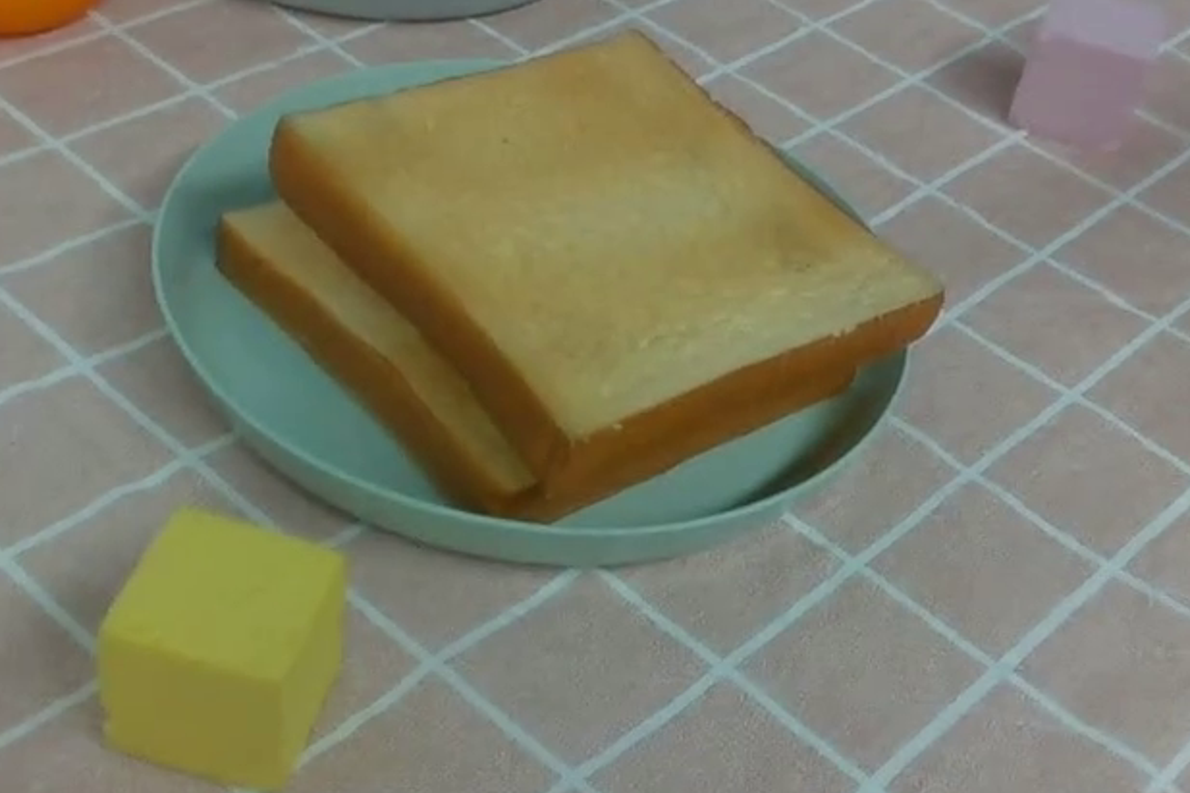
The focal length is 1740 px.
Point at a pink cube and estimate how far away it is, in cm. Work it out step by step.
Pixel: (1104, 33)
Endpoints: (1033, 48), (1142, 87)
Apparent size = √((1142 - 1033)² + (87 - 48)²) = 116 px
True size ≈ 4.0 cm
Depth = focal length · true size / apparent size = 1740 · 4.0 / 116 = 60.0 cm
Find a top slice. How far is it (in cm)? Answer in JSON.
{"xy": [571, 217], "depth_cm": 44.8}
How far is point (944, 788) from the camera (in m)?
0.391
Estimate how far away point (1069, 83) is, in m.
0.602
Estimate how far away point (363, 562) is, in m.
0.403
